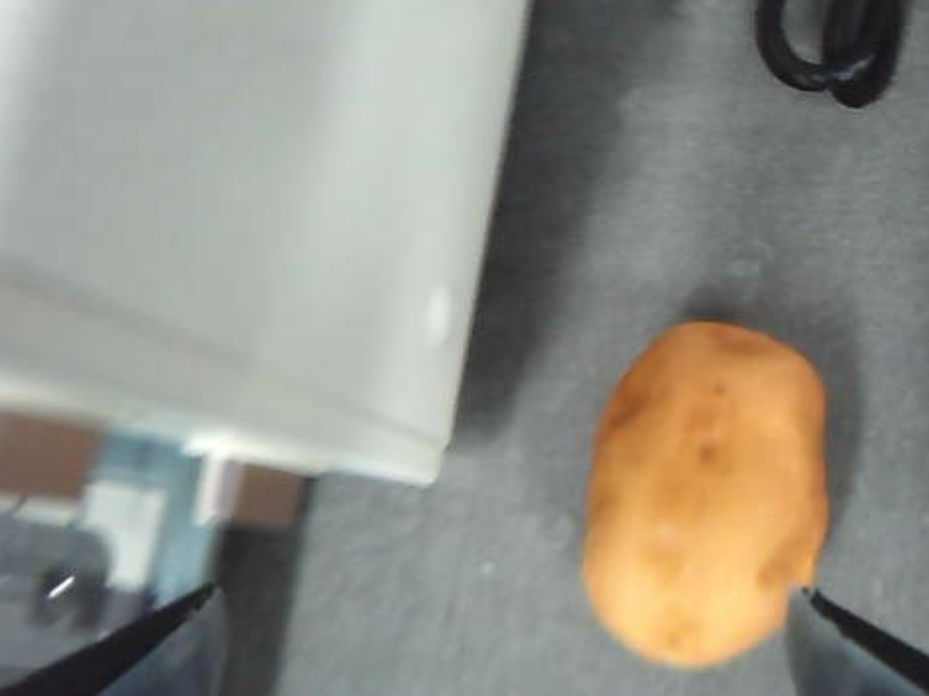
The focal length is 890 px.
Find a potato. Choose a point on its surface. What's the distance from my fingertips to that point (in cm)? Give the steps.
Where the fingertips would meet: at (519, 607), depth ≈ 13.4 cm
Potato: at (707, 494), depth ≈ 22.6 cm
Forward = object depth - fingertip depth = 22.6 - 13.4 = 9.2 cm
Right of the fingertips ≈ 4.8 cm
Down from the fingertips ≈ -1.1 cm
Straight-line distance = sqrt(forward^2 + right^2 + down^2) = sqrt(9.2^2 + 4.8^2 + (-1.1)^2) = 10.4 cm
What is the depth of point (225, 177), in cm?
15.5
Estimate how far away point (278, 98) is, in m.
0.166
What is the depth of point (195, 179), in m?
0.147
